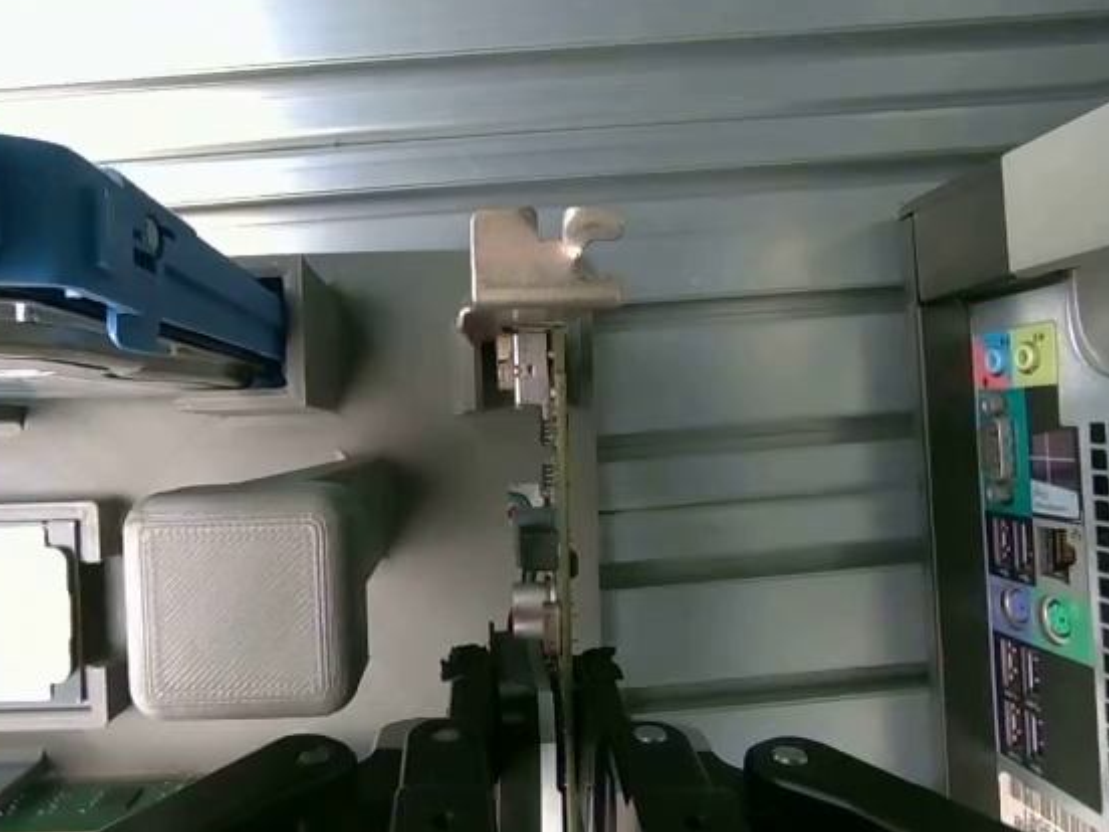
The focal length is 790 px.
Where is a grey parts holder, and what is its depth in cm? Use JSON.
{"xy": [248, 571], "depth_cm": 9.8}
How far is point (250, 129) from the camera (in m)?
0.242
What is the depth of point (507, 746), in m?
0.127
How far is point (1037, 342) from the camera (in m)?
0.203
